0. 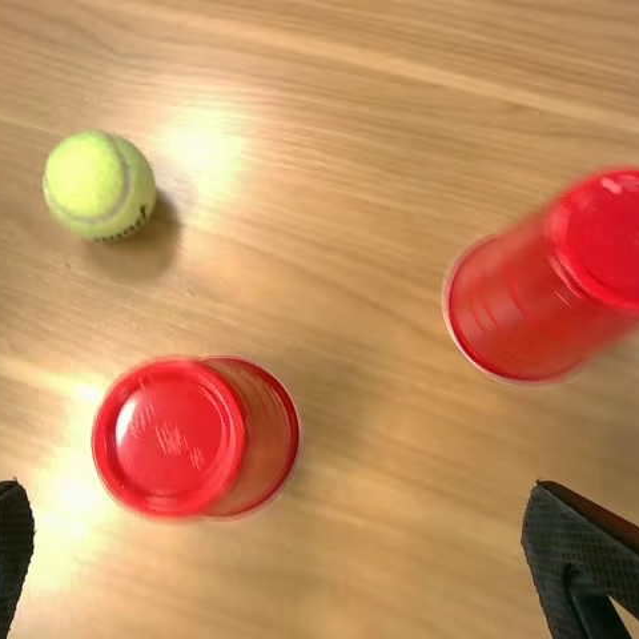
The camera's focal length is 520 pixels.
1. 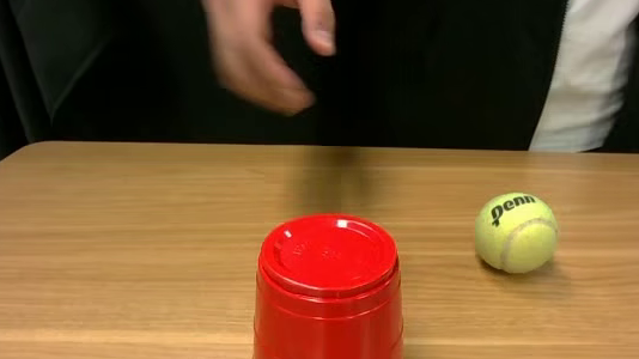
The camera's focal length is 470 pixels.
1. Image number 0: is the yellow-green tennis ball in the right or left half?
left
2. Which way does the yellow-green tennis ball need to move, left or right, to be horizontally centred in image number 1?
left
